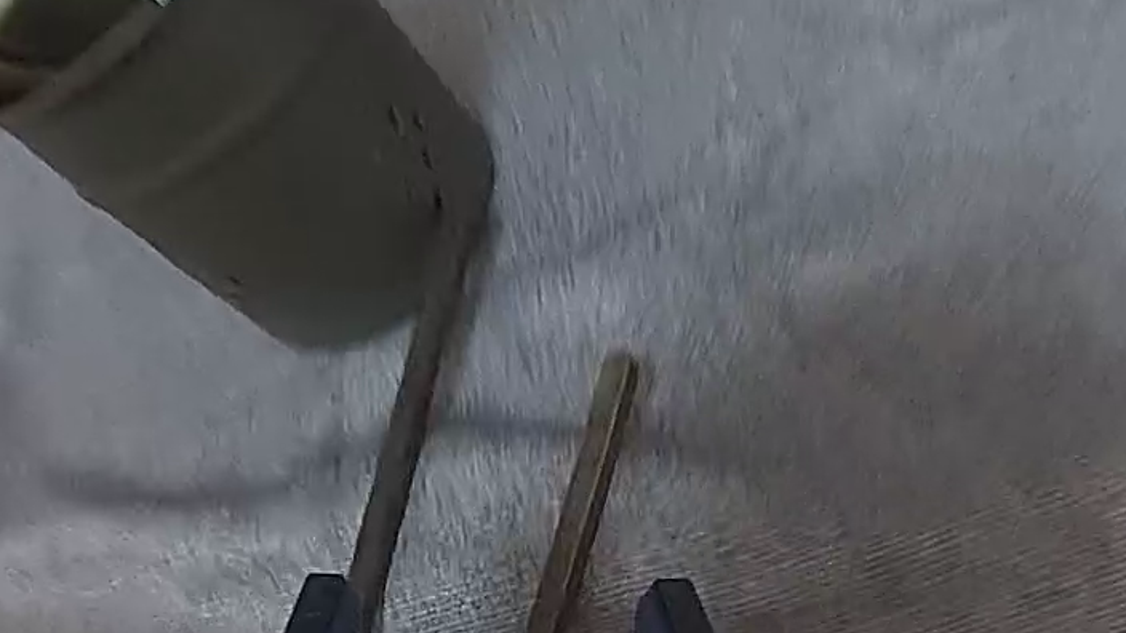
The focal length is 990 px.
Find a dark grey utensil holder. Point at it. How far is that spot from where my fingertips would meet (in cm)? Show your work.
Where the fingertips would meet: pixel (497, 614), depth ≈ 12.9 cm
Dark grey utensil holder: pixel (264, 128), depth ≈ 18.0 cm
Ahead = object depth - fingertip depth = 18.0 - 12.9 = 5.1 cm
Right of the fingertips ≈ -4.4 cm
Down from the fingertips ≈ -7.7 cm
Straight-line distance = √(ahead² + right² + down²) = √(5.1² + (-4.4)² + (-7.7)²) = 10.2 cm
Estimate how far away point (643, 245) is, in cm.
20.8
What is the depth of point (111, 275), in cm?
30.3
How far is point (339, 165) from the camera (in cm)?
19.5
